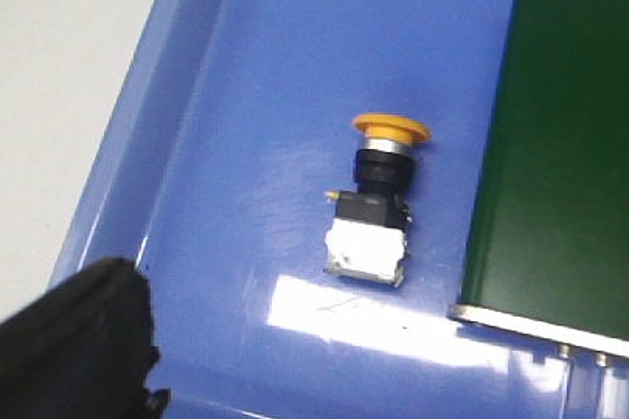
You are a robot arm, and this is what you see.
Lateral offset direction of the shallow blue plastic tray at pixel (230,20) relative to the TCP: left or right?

Left, as far as I can tell.

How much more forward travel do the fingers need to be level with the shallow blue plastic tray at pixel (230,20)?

316 mm.

